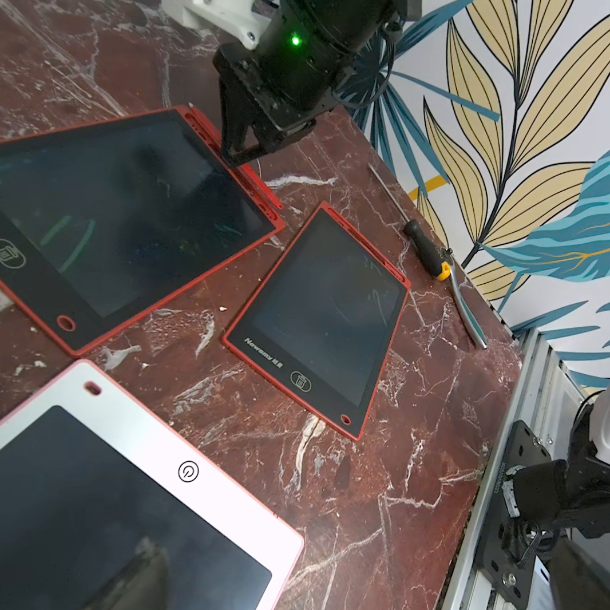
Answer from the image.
**Question:** How far is the white tablet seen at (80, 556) from the end effector fingertips in millimeters? Digits only.
**Answer:** 193

